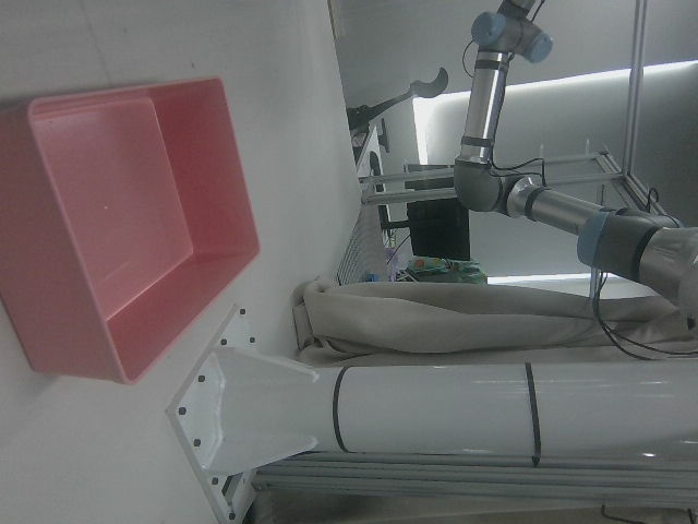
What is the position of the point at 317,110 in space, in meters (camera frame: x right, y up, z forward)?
(-0.095, 0.420, 1.419)

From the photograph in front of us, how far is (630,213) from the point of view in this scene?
1.03 metres

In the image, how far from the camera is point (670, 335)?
0.99m

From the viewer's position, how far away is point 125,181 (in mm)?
599

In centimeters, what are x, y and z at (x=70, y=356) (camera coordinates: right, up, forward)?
(-24.3, -8.4, 43.6)

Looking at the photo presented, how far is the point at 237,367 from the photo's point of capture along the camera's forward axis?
753 millimetres

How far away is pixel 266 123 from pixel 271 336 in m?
0.44

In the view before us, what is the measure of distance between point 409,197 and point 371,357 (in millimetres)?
915

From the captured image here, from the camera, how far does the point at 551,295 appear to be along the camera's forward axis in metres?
1.11

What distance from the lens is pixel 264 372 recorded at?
0.75m

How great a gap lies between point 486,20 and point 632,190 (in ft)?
2.55

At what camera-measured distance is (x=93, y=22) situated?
0.56 meters

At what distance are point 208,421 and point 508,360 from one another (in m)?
0.62

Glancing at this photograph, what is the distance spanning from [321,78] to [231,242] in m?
0.91

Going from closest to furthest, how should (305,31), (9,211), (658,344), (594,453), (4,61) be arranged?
(9,211) < (4,61) < (594,453) < (658,344) < (305,31)

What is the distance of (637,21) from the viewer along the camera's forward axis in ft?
4.76

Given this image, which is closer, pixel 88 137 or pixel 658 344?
pixel 88 137

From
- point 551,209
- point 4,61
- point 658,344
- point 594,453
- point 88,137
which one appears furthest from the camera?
point 551,209

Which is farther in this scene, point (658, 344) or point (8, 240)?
point (658, 344)

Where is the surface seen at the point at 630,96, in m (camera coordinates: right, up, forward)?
(0.864, 0.504, 1.555)

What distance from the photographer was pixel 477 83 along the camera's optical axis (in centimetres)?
127.4

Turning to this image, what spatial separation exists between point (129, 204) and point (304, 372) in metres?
0.33

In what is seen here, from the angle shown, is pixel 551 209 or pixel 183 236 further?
pixel 551 209
